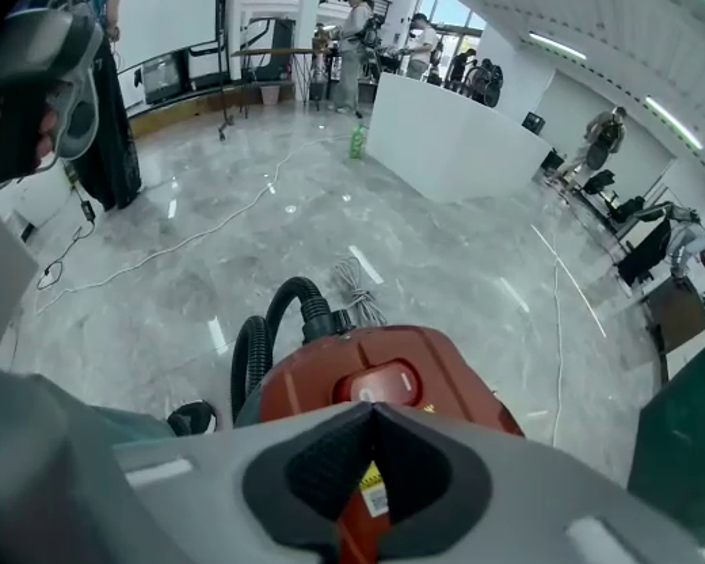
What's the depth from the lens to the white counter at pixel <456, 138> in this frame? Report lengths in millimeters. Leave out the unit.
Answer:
810
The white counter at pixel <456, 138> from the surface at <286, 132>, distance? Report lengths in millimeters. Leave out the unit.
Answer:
1451
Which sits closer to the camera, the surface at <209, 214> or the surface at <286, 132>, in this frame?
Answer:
surface at <209, 214>
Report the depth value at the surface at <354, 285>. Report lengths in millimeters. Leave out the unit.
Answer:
681
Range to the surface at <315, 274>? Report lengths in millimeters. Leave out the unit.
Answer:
712
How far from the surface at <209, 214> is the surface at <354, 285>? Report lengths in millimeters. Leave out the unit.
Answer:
775
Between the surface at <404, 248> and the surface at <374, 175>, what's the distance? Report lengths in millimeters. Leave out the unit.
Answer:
643
